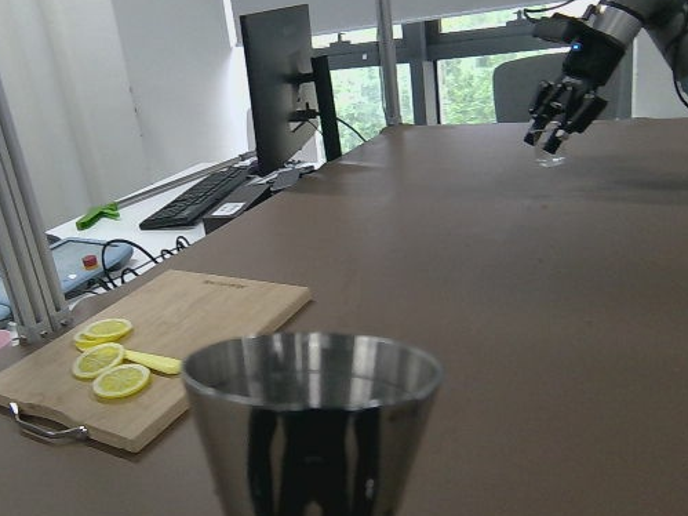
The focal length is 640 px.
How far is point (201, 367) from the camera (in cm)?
17.6
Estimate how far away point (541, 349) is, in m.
0.63
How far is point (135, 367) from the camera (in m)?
0.67
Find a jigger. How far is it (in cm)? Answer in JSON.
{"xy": [309, 420], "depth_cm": 14.1}
